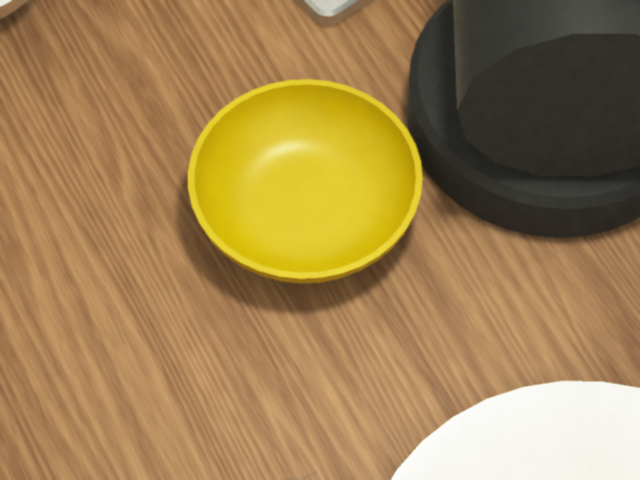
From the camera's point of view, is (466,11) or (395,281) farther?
(395,281)

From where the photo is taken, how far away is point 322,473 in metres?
0.663

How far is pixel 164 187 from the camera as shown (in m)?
0.737

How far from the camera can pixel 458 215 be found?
729 mm

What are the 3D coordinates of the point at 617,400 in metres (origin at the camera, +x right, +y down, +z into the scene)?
(0.132, 0.071, 0.665)

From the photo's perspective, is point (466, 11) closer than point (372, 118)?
Yes

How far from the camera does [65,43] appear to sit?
78.0 cm

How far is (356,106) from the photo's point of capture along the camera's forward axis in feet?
2.404

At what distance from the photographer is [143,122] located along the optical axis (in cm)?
75.6

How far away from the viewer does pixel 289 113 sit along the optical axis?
0.740m

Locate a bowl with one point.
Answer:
(305,180)

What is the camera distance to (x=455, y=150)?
0.705 m

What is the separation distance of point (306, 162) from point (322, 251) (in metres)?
0.051

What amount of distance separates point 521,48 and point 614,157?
3.76 inches

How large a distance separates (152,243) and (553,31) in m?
0.226

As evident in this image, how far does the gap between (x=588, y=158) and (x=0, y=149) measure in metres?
0.289

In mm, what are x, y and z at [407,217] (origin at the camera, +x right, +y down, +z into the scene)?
(40, -10, 693)

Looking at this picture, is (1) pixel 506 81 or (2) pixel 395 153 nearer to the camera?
(1) pixel 506 81
